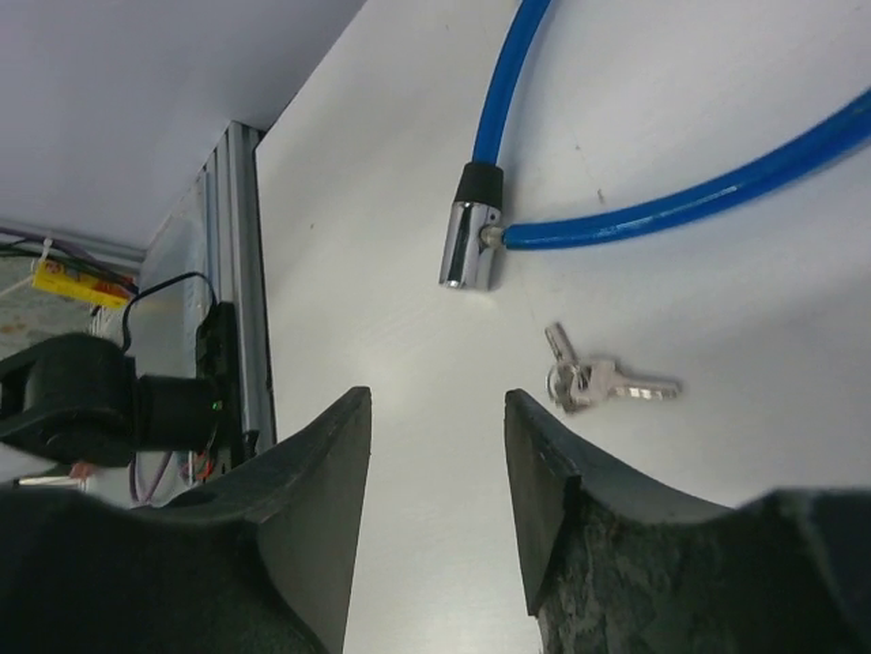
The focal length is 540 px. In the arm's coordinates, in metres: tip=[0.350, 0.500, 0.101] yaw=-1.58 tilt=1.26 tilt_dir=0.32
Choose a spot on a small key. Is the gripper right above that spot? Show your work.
Small key: pixel (609, 382)
Where the gripper would land: (598, 419)
Offset right in the image ≈ 0.007 m
Offset up in the image ≈ 0.014 m
Image right, in the arm's axes = (cos(yaw), sin(yaw)) = (cos(-1.58), sin(-1.58)) = (-0.009, -1.000)
Image up, in the arm's axes = (-sin(yaw), cos(yaw)) = (1.000, -0.009)
Move = offset right · image right + offset up · image up = 0.007 · (-0.009, -1.000) + 0.014 · (1.000, -0.009) = (0.014, -0.007) m
Target = tip + move = (0.350, 0.500) + (0.014, -0.007) = (0.364, 0.493) m
Length of the move = √(0.014² + (-0.007)²) = 0.016 m
Lined up (within 0.02 m)? 0.016 < 0.02, so yes
